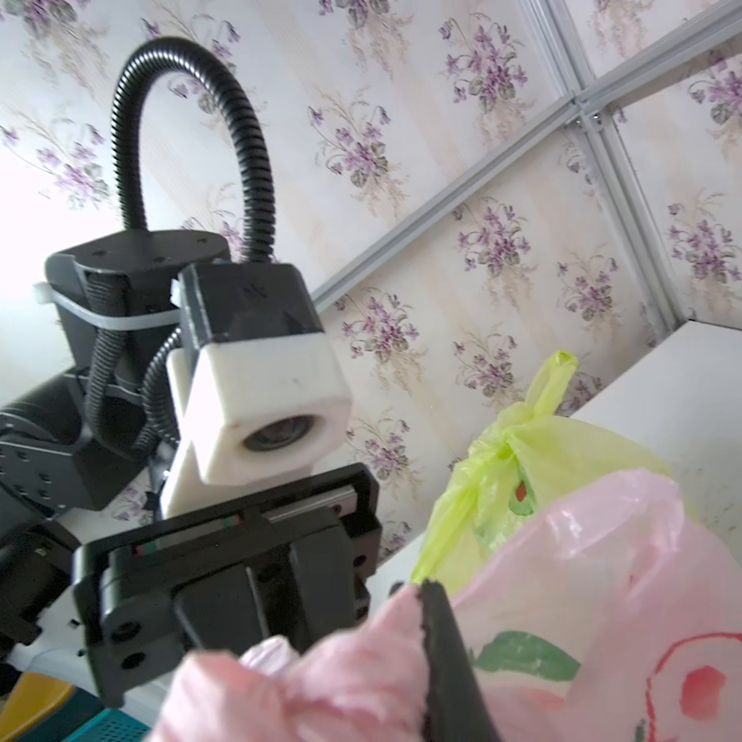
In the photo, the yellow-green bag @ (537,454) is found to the right of the gripper.
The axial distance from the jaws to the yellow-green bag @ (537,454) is 0.242 metres.
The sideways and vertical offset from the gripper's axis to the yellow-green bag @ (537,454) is 0.111 metres right and 0.145 metres down.
